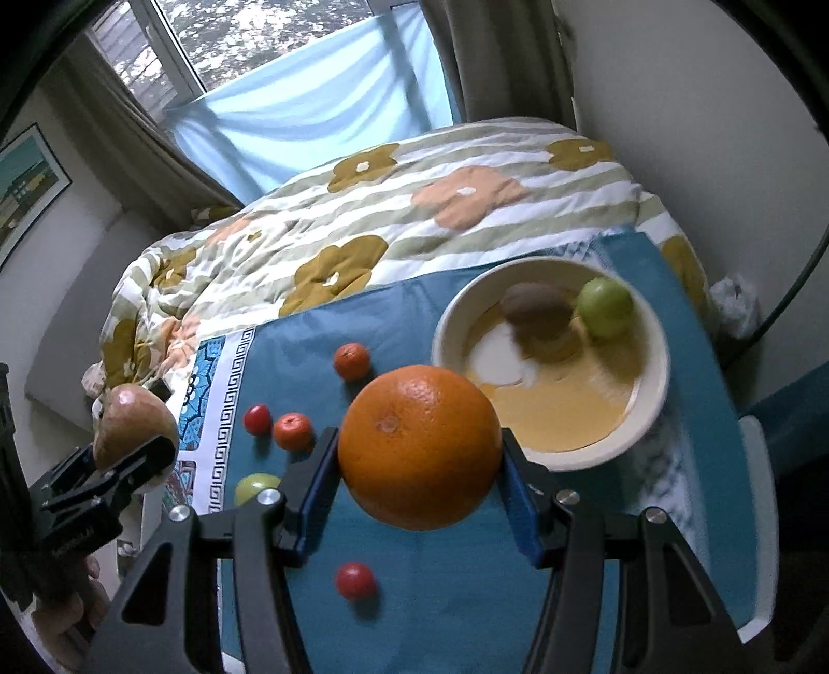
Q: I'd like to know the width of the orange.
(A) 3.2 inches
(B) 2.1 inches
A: (B)
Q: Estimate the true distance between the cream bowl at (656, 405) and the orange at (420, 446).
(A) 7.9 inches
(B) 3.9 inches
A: (A)
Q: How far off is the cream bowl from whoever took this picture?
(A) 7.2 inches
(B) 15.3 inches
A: (A)
